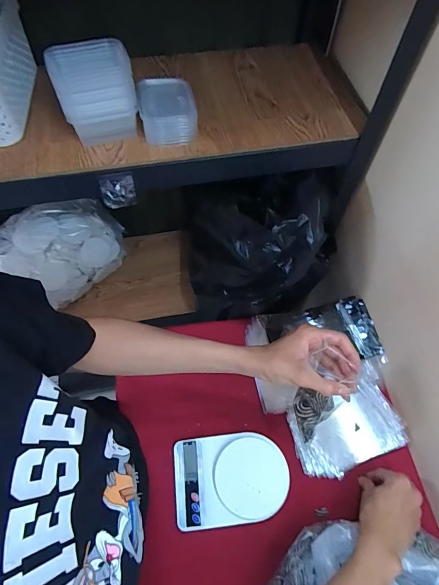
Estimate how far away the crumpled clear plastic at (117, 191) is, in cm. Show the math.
Endpoints: (100, 191), (136, 191)
True size ≈ 5.4 cm
Size in pixels = 136 - 100 = 36 px
Focal length ≈ 350 px
Distance from the camera = focal length * true size / size in pixels = 350 * 5.4 / 36 = 52.5 cm
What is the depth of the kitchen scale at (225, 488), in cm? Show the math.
Endpoints: (174, 482), (290, 482)
True size ≈ 18.7 cm
Size in pixels = 290 - 174 = 116 px
Distance from the camera = focal length * true size / size in pixels = 350 * 18.7 / 116 = 56.4 cm
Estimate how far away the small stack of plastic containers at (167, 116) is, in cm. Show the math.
Endpoints: (167, 78), (167, 145)
True size ≈ 10.6 cm
Size in pixels = 145 - 78 = 67 px
Distance from the camera = focal length * true size / size in pixels = 350 * 10.6 / 67 = 55.4 cm
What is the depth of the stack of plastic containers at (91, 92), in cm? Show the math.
Endpoints: (83, 41), (104, 143)
True size ≈ 15.4 cm
Size in pixels = sqrt((104 - 83)^2 + (143 - 41)^2) = 104 px
Distance from the camera = focal length * true size / size in pixels = 350 * 15.4 / 104 = 51.8 cm
